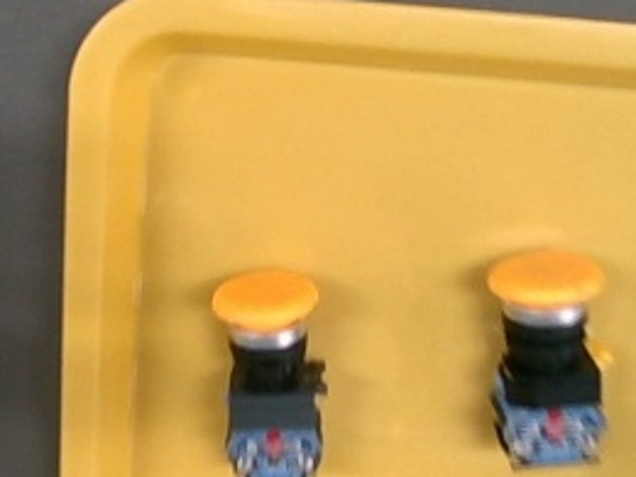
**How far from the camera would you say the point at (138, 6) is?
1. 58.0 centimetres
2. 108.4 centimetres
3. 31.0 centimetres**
3

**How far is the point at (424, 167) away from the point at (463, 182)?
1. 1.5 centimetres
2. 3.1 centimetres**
1

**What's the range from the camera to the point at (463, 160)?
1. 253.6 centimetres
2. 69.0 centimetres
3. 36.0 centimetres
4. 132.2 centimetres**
3

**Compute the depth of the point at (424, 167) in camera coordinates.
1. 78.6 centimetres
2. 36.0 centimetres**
2

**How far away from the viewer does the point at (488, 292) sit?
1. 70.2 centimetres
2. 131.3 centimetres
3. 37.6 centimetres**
3

